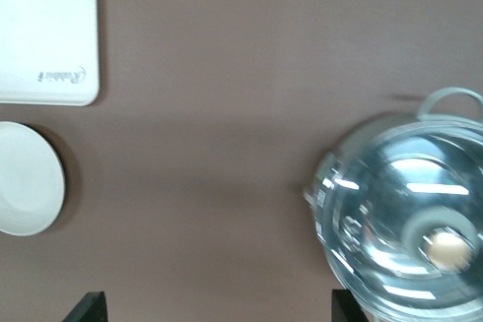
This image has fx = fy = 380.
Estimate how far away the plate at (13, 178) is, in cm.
68.1
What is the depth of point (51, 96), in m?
0.631
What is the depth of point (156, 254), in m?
0.647
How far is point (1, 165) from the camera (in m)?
0.677
